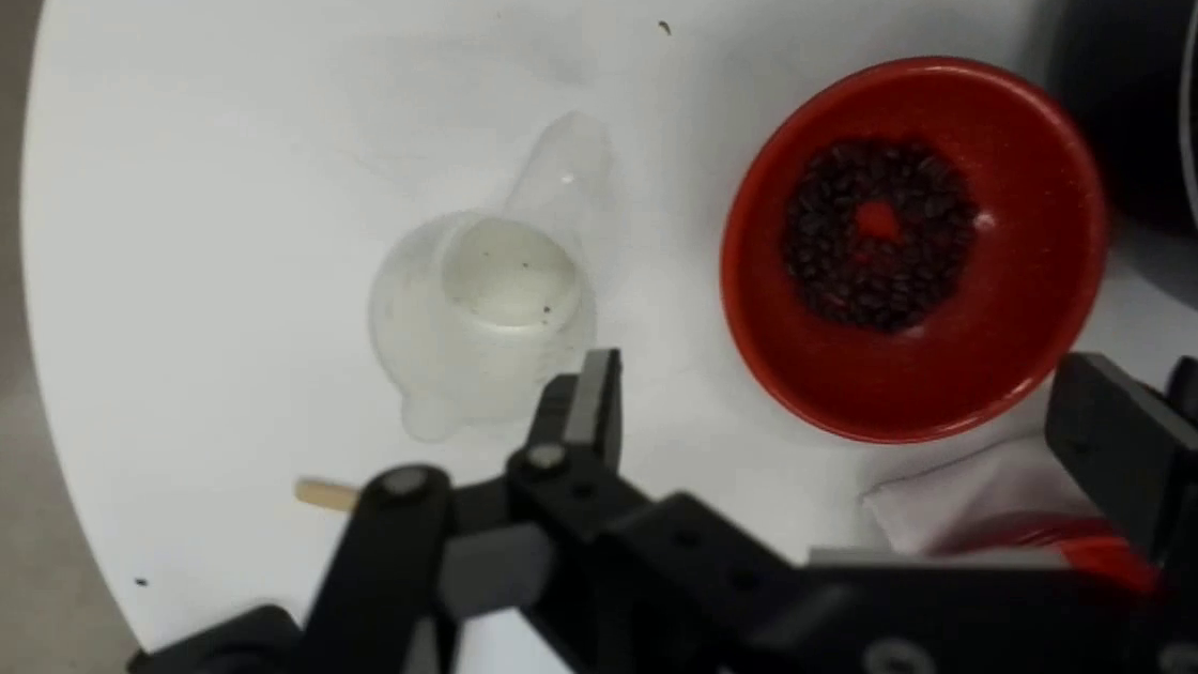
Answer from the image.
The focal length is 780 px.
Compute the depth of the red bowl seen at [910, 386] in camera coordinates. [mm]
361 mm
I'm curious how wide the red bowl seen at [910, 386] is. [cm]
15.7 cm
